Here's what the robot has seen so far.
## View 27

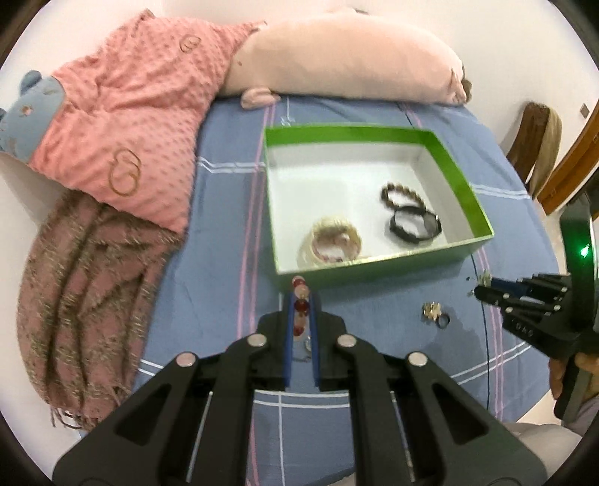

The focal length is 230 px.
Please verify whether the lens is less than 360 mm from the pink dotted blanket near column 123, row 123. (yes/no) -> yes
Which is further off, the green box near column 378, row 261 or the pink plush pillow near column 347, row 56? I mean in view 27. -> the pink plush pillow
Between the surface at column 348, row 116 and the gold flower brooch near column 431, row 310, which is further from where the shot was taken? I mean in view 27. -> the surface at column 348, row 116
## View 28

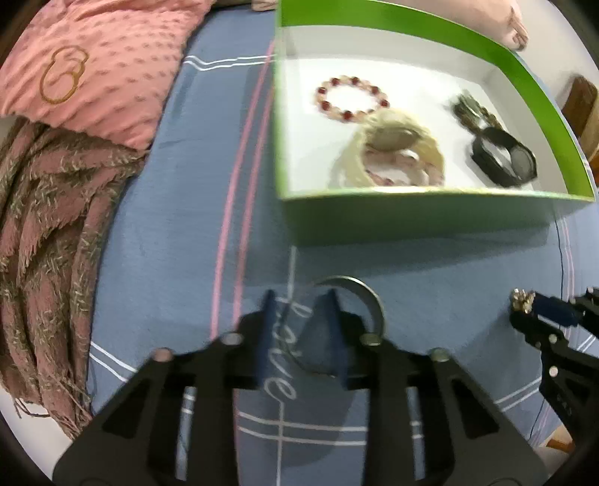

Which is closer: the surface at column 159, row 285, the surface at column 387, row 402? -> the surface at column 387, row 402
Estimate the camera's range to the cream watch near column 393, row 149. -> approximately 132 mm
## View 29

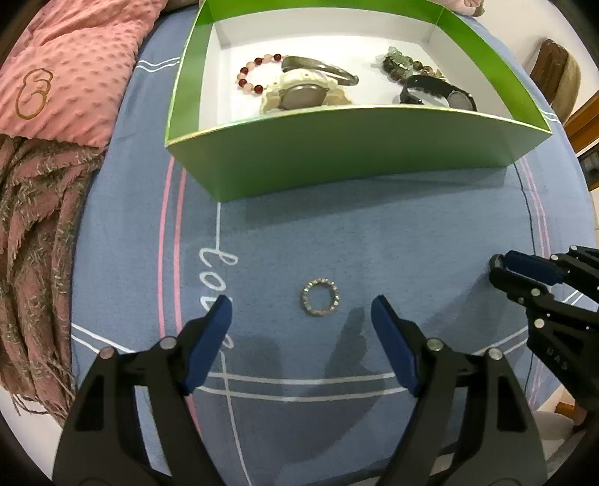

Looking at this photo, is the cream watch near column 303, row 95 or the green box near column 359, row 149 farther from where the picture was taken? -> the cream watch
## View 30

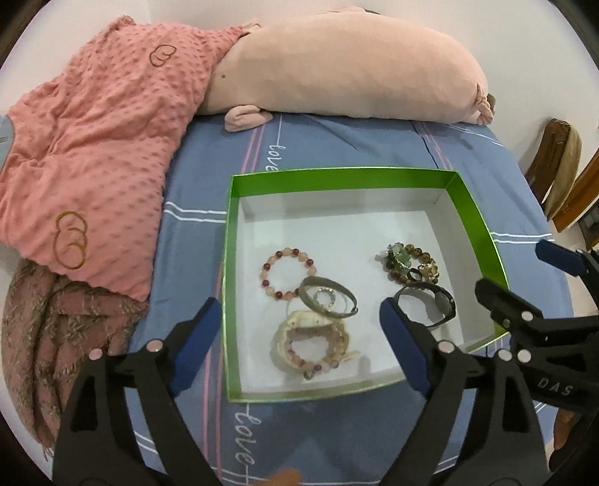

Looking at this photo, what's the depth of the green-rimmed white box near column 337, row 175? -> approximately 225 mm
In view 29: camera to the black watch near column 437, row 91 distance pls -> approximately 150 mm
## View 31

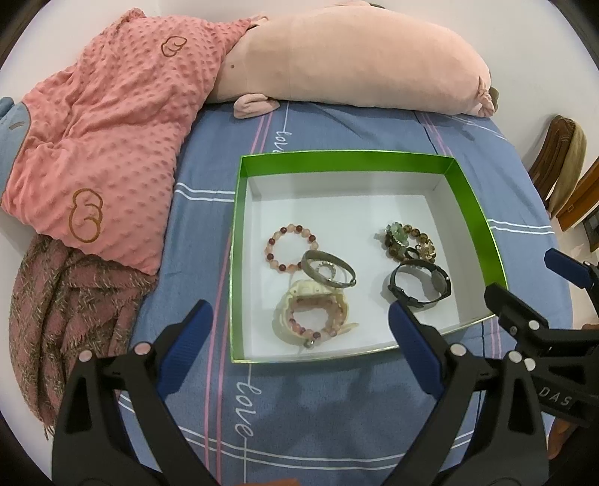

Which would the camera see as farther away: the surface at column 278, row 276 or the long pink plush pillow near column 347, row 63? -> the long pink plush pillow near column 347, row 63
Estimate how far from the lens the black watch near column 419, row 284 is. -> approximately 236 mm
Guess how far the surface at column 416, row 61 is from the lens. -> approximately 277 mm
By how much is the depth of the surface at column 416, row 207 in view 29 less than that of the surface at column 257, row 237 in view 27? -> 140 mm
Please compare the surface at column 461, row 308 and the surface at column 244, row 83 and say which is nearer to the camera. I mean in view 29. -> the surface at column 461, row 308
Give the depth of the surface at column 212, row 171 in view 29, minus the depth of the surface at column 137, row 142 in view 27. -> -108 mm
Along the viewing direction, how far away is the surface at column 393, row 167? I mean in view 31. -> approximately 253 mm
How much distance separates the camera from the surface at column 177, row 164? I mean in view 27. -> approximately 262 mm
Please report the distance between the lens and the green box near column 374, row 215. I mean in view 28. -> approximately 83 mm
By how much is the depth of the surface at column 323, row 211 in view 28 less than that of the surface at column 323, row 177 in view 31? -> 187 mm
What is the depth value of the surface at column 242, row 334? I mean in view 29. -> approximately 126 mm
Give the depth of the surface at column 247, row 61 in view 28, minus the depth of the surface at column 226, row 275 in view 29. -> 48 mm
